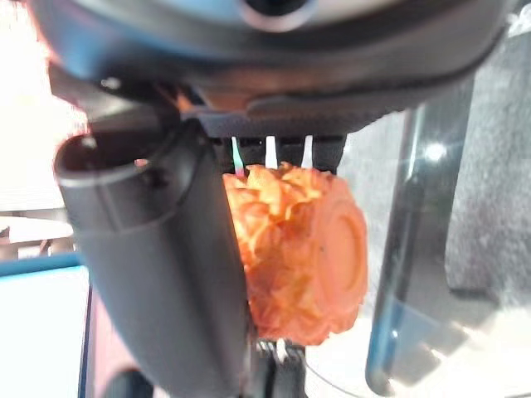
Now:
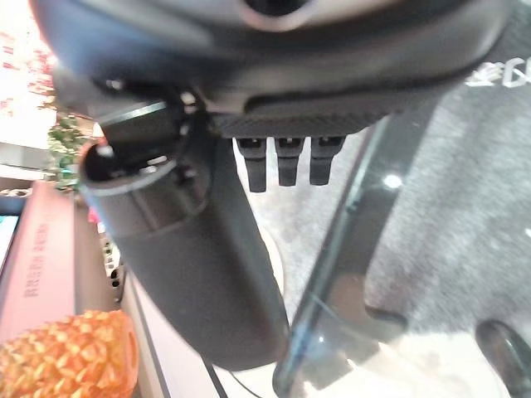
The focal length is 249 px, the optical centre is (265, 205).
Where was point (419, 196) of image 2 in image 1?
[478, 159]
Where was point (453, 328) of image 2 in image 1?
out of view
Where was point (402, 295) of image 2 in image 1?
[485, 268]
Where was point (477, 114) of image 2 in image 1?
[518, 59]
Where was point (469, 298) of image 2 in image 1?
out of view
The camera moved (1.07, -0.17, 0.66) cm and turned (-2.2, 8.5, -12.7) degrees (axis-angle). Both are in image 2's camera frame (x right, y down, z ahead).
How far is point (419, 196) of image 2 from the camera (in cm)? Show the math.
Same point in image 1: (478, 159)
Lens distortion: small
Without the rotation = (478, 159) rotated by (2.2, -8.5, 12.7) degrees = (427, 194)
Shift in x = 427 − 419 = 8 px, too small to triangulate
Depth ≈ 22.1 cm
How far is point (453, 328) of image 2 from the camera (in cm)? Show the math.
Same point in image 1: out of view, so can't triangulate
Depth ≈ 20.2 cm
